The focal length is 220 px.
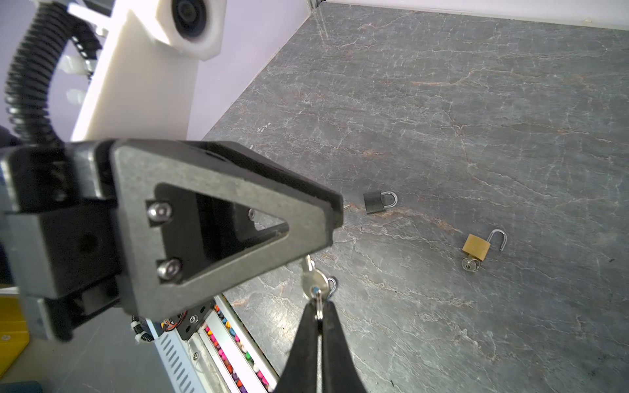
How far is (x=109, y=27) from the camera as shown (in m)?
0.084

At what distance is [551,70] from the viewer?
356 millimetres

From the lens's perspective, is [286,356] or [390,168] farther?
[390,168]

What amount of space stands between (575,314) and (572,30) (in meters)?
0.432

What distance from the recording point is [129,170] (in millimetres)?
76

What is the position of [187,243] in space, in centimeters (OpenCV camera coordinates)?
(-5.3, 2.1, 9.0)

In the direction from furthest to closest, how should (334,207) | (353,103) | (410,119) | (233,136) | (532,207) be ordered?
(233,136)
(353,103)
(410,119)
(532,207)
(334,207)

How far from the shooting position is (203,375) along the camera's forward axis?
33.7 centimetres

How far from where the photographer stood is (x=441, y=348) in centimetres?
26.2

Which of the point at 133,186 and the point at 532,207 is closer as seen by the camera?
the point at 133,186

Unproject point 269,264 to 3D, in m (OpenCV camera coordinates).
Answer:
(-0.018, 0.027, 0.084)

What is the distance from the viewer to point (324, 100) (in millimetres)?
496

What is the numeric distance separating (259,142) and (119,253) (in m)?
0.446

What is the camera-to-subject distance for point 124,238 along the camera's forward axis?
83 millimetres

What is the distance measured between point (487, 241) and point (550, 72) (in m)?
0.296

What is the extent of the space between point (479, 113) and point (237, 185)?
16.90 inches

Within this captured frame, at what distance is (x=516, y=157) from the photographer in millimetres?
321

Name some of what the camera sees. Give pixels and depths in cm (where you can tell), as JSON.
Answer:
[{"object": "silver key", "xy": [311, 278]}, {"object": "shut black padlock", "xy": [374, 202], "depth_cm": 34.9}, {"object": "brass padlock", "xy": [476, 248], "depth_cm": 28.3}]
